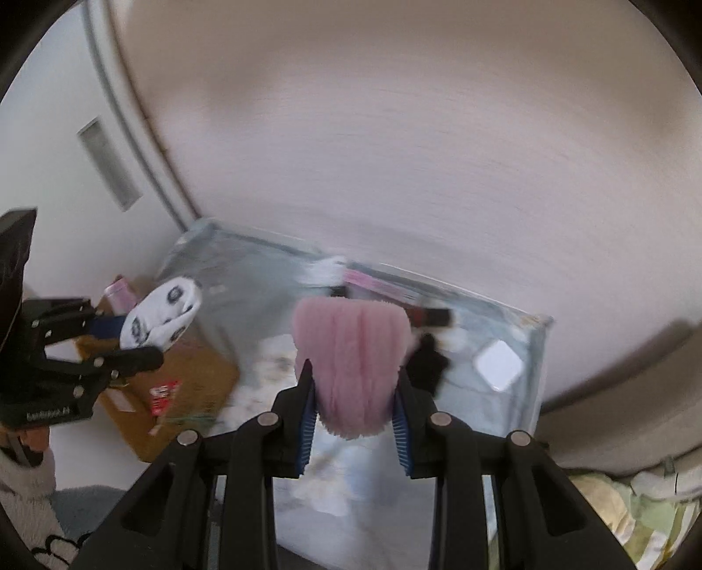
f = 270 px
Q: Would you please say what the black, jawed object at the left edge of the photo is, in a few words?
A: another black gripper
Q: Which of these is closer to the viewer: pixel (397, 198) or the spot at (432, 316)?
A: Pixel (397, 198)
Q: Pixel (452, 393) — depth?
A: Roughly 29.8cm
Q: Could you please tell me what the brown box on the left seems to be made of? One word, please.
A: Cardboard
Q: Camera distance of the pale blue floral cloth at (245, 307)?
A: Roughly 40.7cm
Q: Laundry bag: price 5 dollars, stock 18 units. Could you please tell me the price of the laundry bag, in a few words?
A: 5 dollars
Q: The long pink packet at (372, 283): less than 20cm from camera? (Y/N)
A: N
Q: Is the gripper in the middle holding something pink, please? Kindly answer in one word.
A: Yes
